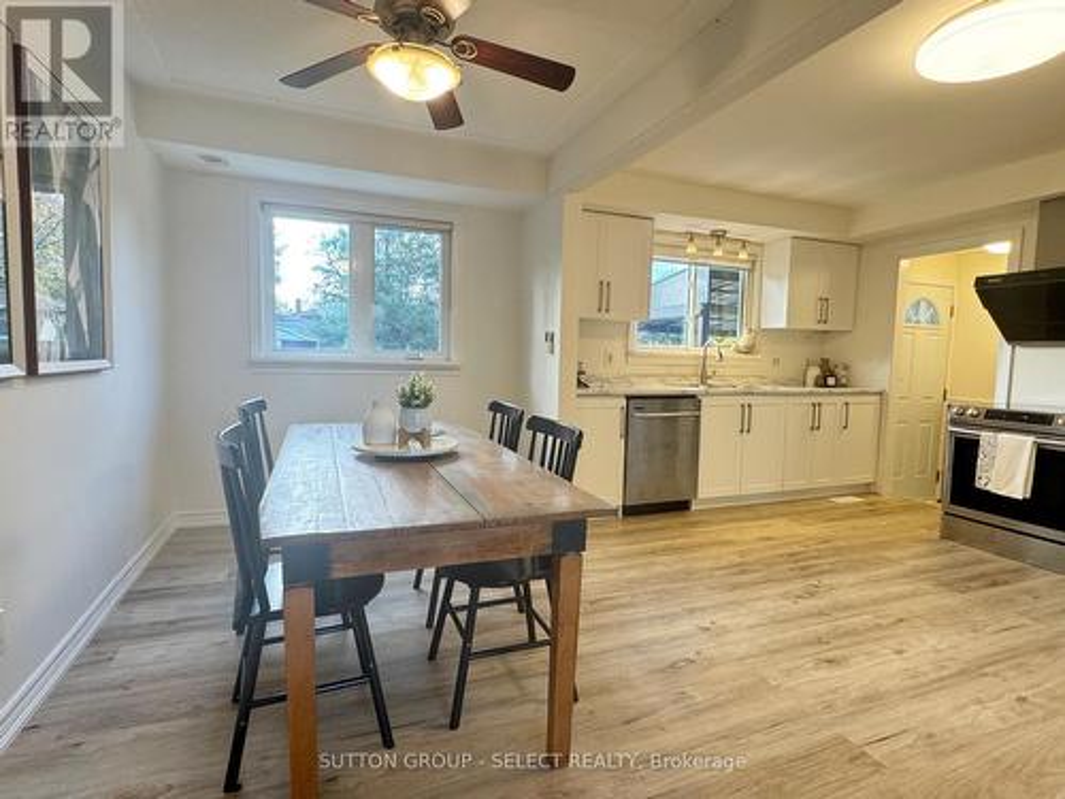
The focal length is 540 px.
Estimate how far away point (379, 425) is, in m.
2.201
